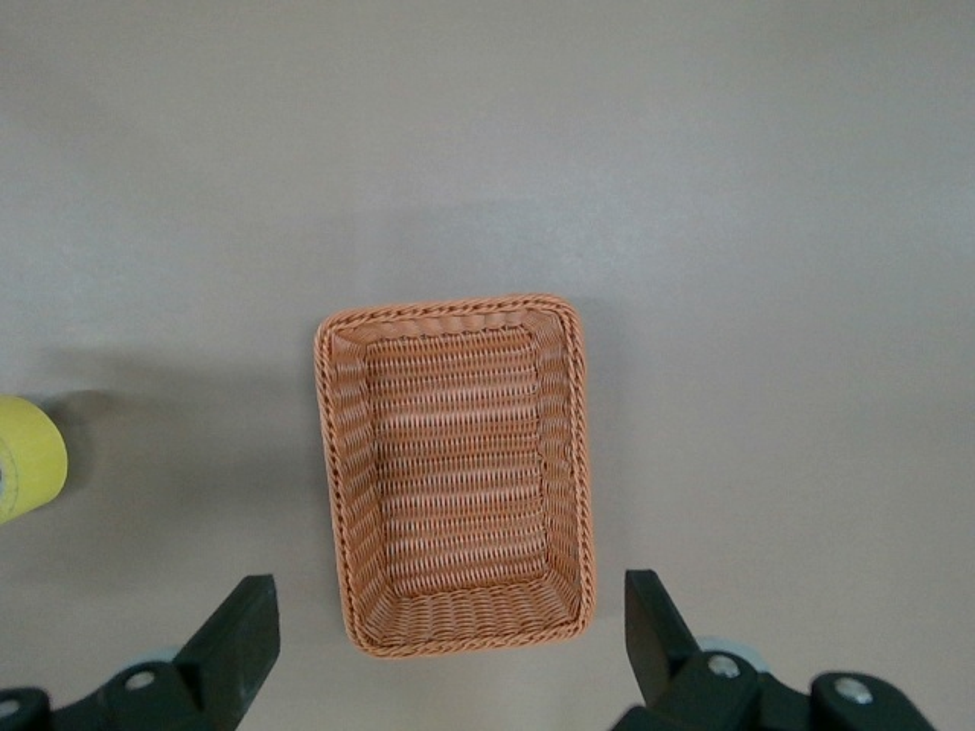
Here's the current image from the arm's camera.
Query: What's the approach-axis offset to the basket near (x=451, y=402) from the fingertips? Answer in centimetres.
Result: Still 43.6 centimetres.
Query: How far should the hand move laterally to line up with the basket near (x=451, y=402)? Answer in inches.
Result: 1.0 inches to the left, approximately.
